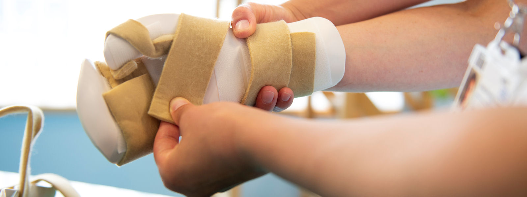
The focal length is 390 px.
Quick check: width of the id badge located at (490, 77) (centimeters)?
6.1 cm
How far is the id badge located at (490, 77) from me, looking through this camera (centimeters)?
40.2 cm
